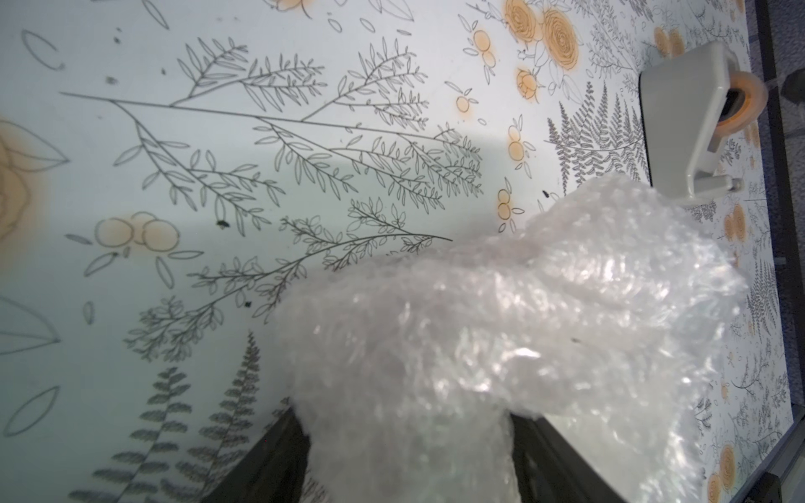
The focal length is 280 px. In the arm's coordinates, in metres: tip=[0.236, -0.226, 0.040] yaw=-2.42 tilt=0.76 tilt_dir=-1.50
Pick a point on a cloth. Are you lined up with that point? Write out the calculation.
Cloth: at (174, 174)
Spot straight below the gripper: (378, 387)
Error right in the picture ≈ -0.071 m
Error up in the picture ≈ 0.073 m
Picture right, in the arm's axes = (cos(yaw), sin(yaw)) = (cos(-2.42), sin(-2.42)) = (-0.751, -0.661)
Picture up, in the arm's axes = (-sin(yaw), cos(yaw)) = (0.661, -0.751)
Move = error right × picture right + error up × picture up = -0.071 × (-0.751, -0.661) + 0.073 × (0.661, -0.751) = (0.102, -0.008) m
New position = tip + move = (0.236, -0.226) + (0.102, -0.008) = (0.338, -0.234) m
Distance to move = √(0.102² + (-0.008)²) = 0.102 m
Lined up (within 0.02 m)? 0.102 ≥ 0.02, so no
